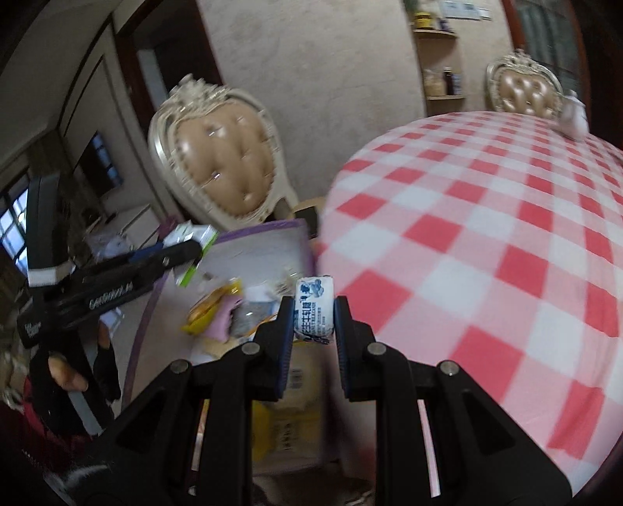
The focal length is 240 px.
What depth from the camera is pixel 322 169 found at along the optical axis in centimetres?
128.9

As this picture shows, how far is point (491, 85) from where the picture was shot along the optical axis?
84.3 cm

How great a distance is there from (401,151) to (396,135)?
13.4 centimetres

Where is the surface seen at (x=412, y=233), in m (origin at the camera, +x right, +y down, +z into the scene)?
(0.106, -0.012, 0.248)

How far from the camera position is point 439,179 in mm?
326

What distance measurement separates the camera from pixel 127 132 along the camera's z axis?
146.7 cm

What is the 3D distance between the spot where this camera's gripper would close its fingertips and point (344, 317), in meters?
0.03

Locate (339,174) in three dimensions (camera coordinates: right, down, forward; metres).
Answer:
(0.044, -0.127, 0.423)

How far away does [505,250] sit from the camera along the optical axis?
186 millimetres

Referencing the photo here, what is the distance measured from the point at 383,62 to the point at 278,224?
982 mm

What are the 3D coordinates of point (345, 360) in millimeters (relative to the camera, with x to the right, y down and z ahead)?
(11, 41, 78)

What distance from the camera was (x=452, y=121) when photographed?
1.912 ft

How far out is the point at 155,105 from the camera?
1421 millimetres

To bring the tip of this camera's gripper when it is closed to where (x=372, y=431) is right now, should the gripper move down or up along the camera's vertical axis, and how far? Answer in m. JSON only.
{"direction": "down", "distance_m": 0.086}

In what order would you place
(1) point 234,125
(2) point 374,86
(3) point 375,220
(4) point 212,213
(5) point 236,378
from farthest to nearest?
(2) point 374,86 → (1) point 234,125 → (4) point 212,213 → (3) point 375,220 → (5) point 236,378

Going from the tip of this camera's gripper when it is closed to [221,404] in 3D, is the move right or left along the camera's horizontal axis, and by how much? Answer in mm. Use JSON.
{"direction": "left", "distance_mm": 27}

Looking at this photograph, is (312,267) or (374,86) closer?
(312,267)

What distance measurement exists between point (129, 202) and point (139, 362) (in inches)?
103.94

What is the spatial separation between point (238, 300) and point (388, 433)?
33.3cm

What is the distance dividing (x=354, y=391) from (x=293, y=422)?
0.715ft

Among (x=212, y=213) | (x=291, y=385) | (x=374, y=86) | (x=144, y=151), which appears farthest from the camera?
(x=144, y=151)

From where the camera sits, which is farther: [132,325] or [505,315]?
[132,325]

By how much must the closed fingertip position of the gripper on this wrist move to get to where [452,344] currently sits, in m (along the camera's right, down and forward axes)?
(0.097, 0.036, 0.011)

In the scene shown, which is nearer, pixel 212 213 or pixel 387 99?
pixel 212 213

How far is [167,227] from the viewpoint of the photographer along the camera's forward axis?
1.88 metres

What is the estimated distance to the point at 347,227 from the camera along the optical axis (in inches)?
11.24

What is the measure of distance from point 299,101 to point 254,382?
1252mm
